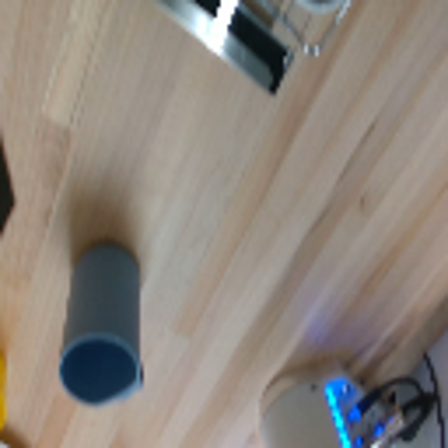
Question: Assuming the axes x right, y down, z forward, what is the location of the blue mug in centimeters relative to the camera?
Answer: -11.7, 7.3, 41.9

